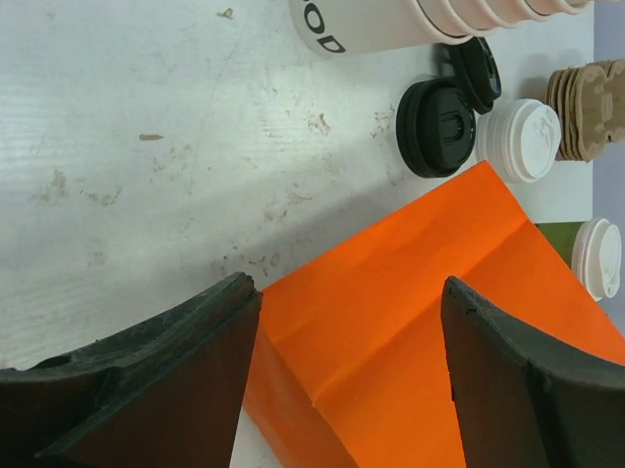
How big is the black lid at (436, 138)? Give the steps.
Actual span ≈ 8.6 cm
Opposite edges: (436, 79), (436, 176)
Span in pixels = 176 − 79 = 97 px
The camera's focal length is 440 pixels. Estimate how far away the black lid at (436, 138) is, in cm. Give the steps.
Depth = focal length × actual span ÷ span in pixels = 440 × 8.6 ÷ 97 = 39.0 cm
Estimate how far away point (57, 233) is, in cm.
21.6
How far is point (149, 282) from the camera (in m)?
0.25
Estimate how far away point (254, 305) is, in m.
0.14
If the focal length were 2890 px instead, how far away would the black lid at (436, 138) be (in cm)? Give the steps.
Depth = focal length × actual span ÷ span in pixels = 2890 × 8.6 ÷ 97 = 256.2 cm
